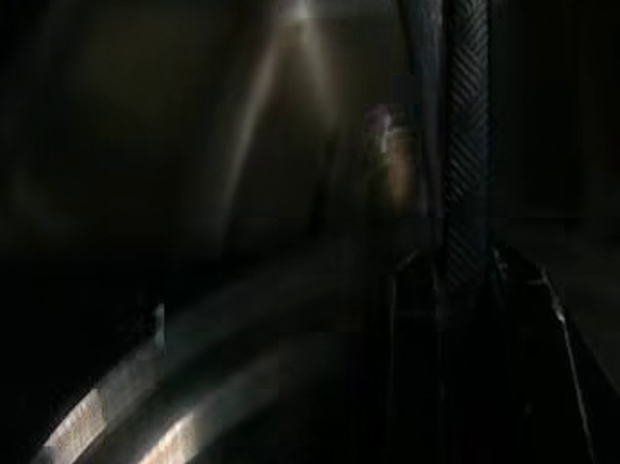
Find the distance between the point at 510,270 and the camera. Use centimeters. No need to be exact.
8
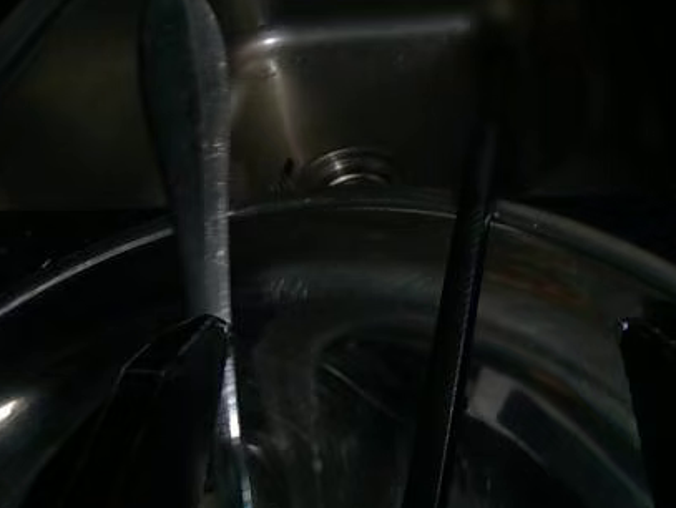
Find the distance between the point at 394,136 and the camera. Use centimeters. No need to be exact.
66
